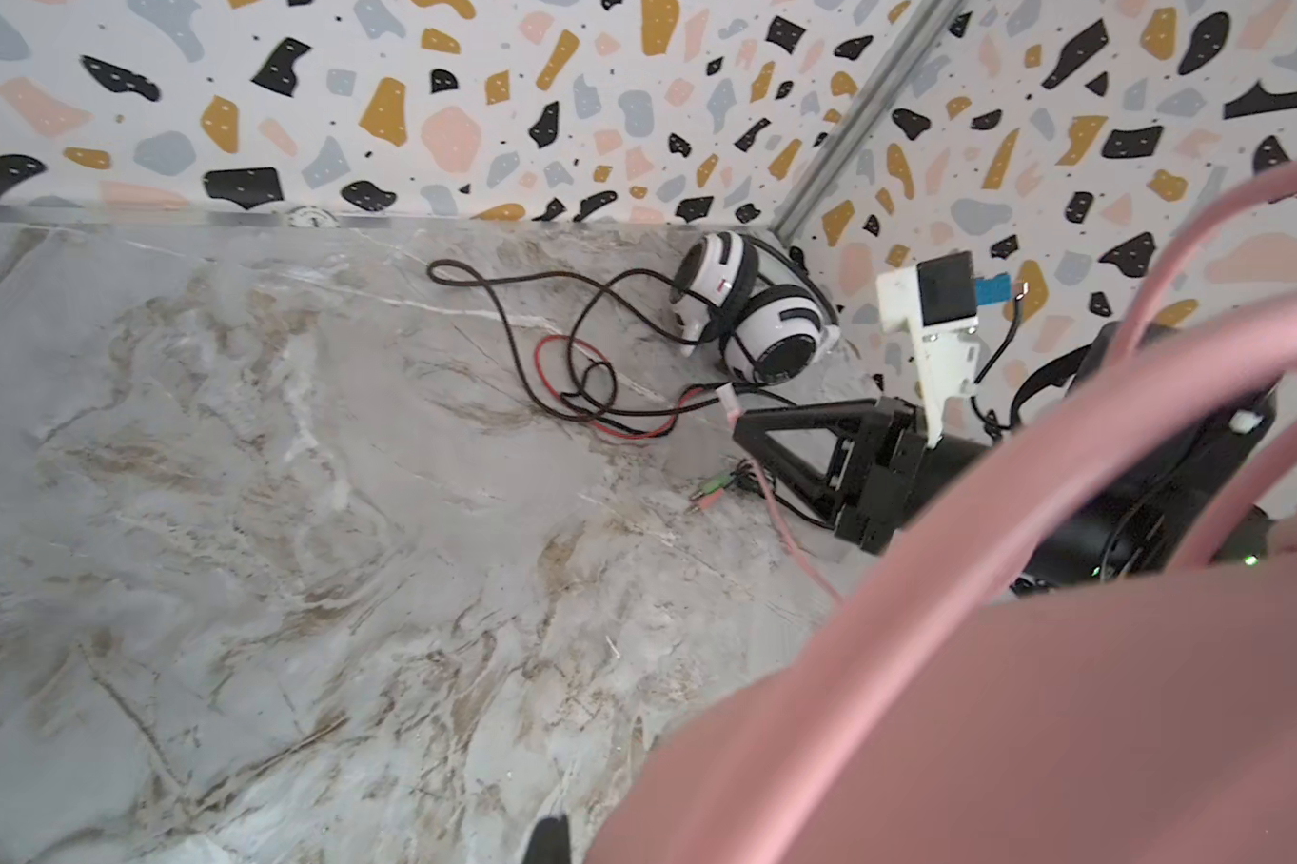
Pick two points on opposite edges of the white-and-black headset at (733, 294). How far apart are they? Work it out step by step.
Actual size ≈ 15.4 cm
Endpoints: (685, 257), (814, 357)
Apparent size = √((814 − 685)² + (357 − 257)²) = 163 px
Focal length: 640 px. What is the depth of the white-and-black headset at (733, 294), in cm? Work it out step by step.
Distance = focal length × actual size ÷ apparent size = 640 × 15.4 ÷ 163 = 60.5 cm
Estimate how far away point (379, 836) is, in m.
0.347
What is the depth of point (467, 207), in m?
0.644
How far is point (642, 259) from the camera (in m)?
0.705
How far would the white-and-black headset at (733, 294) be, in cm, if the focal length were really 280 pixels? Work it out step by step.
Distance = focal length × actual size ÷ apparent size = 280 × 15.4 ÷ 163 = 26.5 cm
